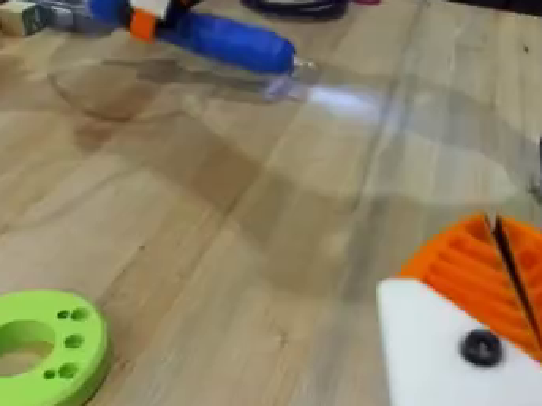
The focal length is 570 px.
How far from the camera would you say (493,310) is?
0.14m

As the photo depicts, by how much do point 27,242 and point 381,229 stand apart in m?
0.25

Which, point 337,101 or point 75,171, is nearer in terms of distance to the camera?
point 75,171

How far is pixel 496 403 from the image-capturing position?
0.11 m

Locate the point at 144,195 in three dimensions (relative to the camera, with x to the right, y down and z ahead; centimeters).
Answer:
(-9.6, -0.6, 46.7)

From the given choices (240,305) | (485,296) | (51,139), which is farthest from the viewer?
(51,139)

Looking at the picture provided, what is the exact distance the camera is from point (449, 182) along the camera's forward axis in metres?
0.49

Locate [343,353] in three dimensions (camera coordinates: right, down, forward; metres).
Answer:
(0.044, 0.091, 0.344)

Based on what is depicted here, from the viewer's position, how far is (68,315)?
0.34 meters

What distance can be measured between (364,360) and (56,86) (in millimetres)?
427

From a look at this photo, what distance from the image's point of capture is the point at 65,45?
2.237 ft

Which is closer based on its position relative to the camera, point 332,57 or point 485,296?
point 485,296

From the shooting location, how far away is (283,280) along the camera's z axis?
0.39 m

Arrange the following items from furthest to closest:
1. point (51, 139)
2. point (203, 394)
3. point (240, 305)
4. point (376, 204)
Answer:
point (51, 139)
point (376, 204)
point (240, 305)
point (203, 394)

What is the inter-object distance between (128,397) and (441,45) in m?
0.60

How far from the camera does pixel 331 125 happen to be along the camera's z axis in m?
0.56

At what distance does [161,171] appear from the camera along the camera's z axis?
492 mm

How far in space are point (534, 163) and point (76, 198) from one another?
1.303 ft

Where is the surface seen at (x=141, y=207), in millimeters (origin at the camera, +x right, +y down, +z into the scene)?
(-96, 4, 454)

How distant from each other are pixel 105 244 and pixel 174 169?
0.10 metres

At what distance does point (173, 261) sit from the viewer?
16.00 inches

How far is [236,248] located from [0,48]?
0.41m

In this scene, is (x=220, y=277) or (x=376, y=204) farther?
(x=376, y=204)
